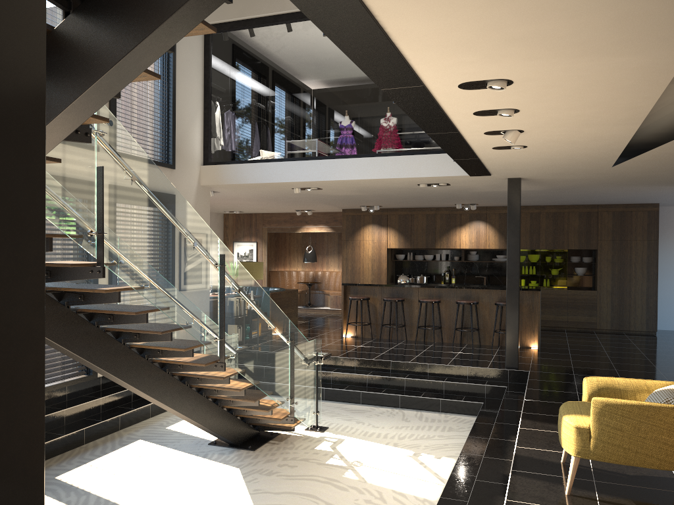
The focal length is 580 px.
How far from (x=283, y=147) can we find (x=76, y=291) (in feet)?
92.6

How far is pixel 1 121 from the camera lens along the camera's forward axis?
90 centimetres

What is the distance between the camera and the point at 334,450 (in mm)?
6367

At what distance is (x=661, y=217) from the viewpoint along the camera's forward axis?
12.7 metres

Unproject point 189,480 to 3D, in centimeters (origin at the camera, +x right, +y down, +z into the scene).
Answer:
(-139, 207, 548)

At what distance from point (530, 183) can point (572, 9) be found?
6512 millimetres

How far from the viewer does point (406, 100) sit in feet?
13.4

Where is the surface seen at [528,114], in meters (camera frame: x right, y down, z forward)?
(1.49, -1.13, 4.53)

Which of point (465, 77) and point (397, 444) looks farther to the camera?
point (397, 444)

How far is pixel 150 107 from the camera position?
340 inches

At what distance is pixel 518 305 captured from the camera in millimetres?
8236

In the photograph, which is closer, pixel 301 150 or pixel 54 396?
pixel 54 396

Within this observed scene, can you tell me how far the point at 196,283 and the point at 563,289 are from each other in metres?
9.98

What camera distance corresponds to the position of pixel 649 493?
394 cm

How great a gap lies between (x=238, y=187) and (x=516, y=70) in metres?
6.94

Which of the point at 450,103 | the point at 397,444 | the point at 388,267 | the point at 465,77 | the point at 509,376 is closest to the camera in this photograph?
the point at 465,77

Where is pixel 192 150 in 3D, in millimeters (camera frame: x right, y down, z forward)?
(-2301, -1747, 9295)

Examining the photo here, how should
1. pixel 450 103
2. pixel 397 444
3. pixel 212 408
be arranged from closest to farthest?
pixel 450 103 < pixel 212 408 < pixel 397 444

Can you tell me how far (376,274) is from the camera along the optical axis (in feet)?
46.0

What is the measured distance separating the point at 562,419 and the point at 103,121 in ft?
11.3

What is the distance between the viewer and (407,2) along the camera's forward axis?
2536 millimetres

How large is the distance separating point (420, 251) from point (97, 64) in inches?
507

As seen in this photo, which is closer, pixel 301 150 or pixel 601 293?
pixel 601 293
